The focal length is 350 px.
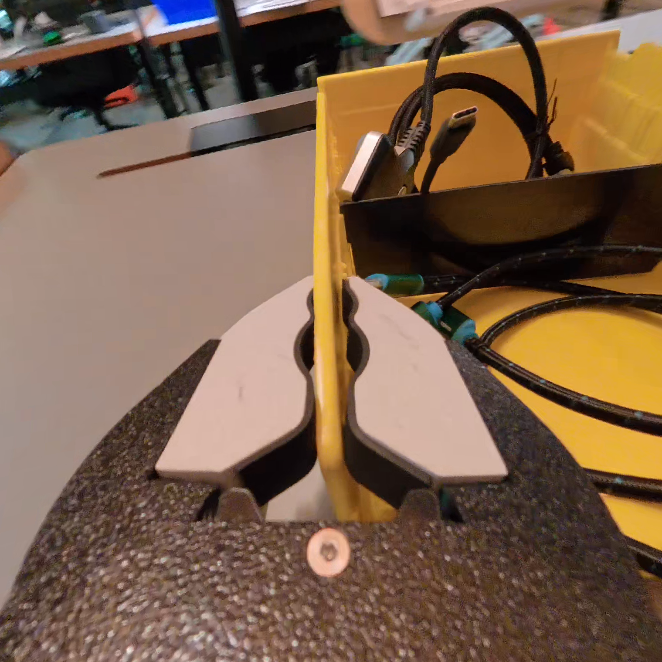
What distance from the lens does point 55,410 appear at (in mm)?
220

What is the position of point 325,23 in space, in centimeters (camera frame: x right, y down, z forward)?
(-2.3, -125.5, 136.0)

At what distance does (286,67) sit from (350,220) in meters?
2.031

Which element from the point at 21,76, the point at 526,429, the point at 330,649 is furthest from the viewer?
the point at 21,76

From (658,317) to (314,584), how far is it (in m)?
0.243

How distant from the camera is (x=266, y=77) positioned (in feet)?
5.997

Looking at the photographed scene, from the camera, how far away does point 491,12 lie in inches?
7.51

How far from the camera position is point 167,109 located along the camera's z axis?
1548 mm

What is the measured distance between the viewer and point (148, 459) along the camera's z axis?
0.067 m

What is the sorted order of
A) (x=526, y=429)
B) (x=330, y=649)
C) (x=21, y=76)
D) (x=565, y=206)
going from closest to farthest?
1. (x=330, y=649)
2. (x=526, y=429)
3. (x=565, y=206)
4. (x=21, y=76)

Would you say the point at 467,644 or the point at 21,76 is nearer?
the point at 467,644

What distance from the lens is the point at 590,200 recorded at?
0.585ft

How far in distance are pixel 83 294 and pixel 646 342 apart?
39.0 cm

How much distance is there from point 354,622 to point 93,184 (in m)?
0.533

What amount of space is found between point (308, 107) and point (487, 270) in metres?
0.440

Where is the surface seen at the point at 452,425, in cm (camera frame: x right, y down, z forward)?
(2.5, 1.9, 7.3)

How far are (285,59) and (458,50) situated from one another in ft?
5.189

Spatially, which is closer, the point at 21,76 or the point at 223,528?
the point at 223,528

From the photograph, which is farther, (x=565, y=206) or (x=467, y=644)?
(x=565, y=206)

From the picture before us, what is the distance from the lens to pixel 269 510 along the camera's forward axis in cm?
16.9

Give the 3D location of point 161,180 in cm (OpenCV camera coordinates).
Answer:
(-20.1, -18.0, 40.9)

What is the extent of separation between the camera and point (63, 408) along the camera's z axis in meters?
0.220

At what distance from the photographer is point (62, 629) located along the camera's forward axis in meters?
0.044
